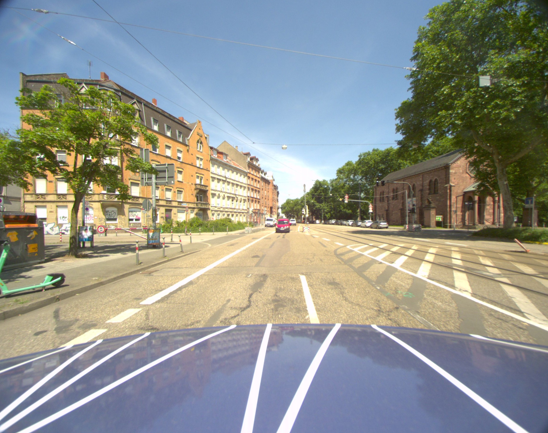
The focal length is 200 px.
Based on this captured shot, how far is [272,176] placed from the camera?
241ft

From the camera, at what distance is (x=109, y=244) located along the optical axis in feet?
47.1

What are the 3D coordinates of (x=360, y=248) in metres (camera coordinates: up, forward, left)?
(-1.62, 10.27, -4.29)

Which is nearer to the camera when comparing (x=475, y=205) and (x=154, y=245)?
(x=154, y=245)

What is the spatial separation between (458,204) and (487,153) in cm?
1563

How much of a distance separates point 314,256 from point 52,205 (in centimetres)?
3223

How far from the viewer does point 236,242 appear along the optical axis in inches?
632

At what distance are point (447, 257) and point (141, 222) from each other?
32125mm

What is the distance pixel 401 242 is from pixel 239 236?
47.9 ft

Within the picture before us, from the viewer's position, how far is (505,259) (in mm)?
7699

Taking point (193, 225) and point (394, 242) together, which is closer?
point (394, 242)

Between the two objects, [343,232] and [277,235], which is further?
[343,232]

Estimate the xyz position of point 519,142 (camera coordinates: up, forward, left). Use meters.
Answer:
(6.35, 18.28, -21.11)

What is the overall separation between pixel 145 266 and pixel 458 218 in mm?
40260

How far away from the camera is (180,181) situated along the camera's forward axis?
112 feet

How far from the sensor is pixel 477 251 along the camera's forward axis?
928cm

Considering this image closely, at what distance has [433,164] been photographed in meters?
34.4

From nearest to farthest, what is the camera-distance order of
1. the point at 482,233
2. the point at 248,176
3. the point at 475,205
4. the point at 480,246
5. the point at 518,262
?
the point at 518,262 → the point at 480,246 → the point at 482,233 → the point at 475,205 → the point at 248,176

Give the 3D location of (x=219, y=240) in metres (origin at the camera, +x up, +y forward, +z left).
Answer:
(-2.07, 16.97, 4.64)

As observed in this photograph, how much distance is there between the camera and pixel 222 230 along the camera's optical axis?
26220 millimetres

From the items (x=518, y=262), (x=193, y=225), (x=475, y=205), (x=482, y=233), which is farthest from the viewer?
(x=475, y=205)

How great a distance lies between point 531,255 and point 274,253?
10.6 metres

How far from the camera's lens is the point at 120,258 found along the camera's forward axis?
8617 mm
